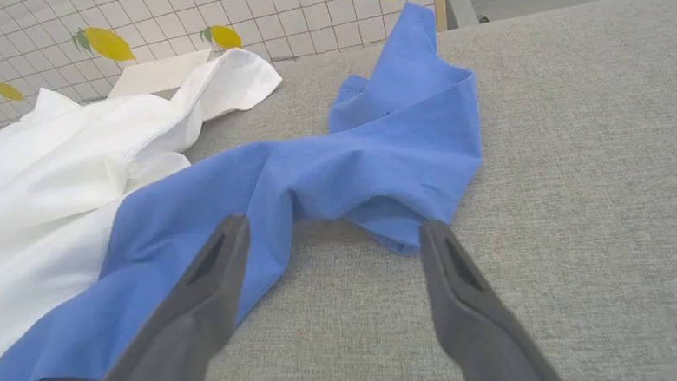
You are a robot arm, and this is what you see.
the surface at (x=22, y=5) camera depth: 790 mm.
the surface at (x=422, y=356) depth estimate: 173 mm.
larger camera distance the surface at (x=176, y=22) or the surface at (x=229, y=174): The surface at (x=176, y=22).
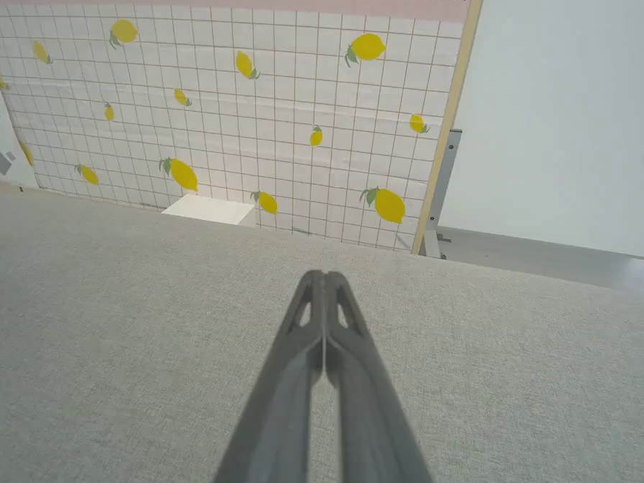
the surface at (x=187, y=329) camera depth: 295 mm.
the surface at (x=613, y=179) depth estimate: 896 mm.
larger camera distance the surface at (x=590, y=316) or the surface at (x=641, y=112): The surface at (x=641, y=112).
